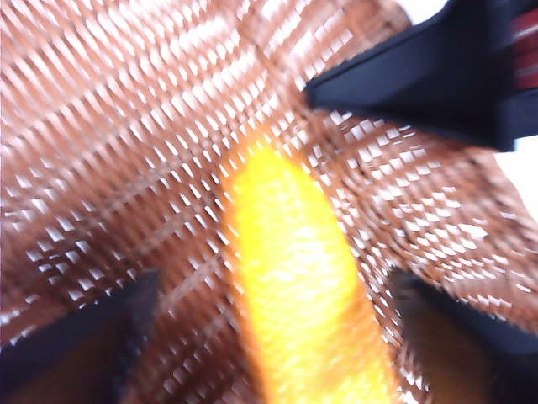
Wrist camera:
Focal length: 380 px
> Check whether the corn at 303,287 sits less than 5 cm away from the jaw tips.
Yep
